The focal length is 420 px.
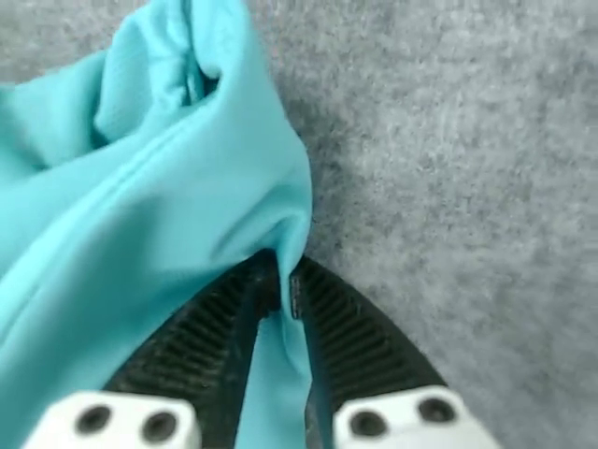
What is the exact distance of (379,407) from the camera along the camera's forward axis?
0.252ft

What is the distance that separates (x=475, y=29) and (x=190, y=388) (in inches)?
4.52

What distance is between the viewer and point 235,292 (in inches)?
4.46

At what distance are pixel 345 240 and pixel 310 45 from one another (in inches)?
2.24

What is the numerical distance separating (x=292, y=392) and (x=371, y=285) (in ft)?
0.137

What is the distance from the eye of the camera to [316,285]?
0.380 ft

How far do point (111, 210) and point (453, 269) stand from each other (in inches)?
3.84

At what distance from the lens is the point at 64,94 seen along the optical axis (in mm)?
124

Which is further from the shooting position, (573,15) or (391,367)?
(573,15)

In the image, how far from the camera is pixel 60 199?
0.119 metres

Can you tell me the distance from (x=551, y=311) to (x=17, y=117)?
0.554ft

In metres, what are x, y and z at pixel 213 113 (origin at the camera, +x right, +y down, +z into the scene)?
(-0.020, -0.026, 0.105)

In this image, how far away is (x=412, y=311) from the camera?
0.130 metres

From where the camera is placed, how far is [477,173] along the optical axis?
0.401ft

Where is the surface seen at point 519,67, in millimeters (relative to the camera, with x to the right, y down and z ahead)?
(62, -41, 117)

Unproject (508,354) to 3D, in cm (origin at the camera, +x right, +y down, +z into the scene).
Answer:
(6.6, 4.2, 13.1)

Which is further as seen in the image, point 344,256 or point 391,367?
point 344,256

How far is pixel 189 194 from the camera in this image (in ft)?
0.368

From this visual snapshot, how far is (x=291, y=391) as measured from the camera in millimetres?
133

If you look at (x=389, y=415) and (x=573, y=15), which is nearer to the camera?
(x=389, y=415)
